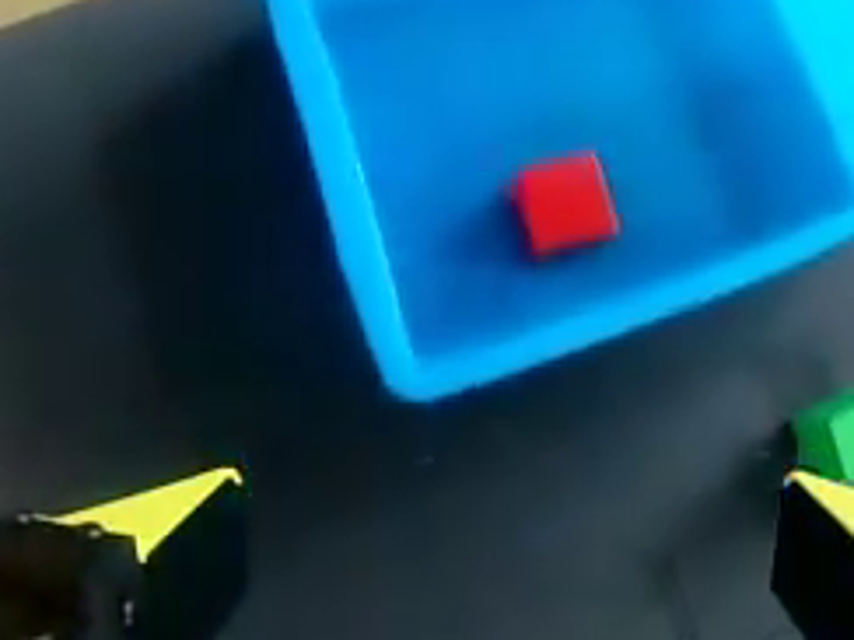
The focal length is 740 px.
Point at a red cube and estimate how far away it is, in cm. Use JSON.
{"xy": [568, 204], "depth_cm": 24.6}
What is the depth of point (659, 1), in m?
0.31
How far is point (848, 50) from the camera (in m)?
0.28
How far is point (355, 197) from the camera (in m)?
0.20
